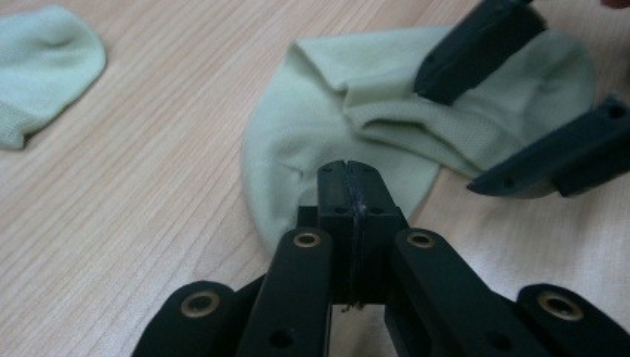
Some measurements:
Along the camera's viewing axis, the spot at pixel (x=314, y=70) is 13.3 cm out.
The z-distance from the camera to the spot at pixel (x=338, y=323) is 9.7 cm.
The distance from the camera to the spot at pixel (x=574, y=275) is 10.0 cm.
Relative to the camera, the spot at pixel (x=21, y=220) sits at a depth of 11.9 cm.
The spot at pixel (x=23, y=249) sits 11.4 cm from the camera.
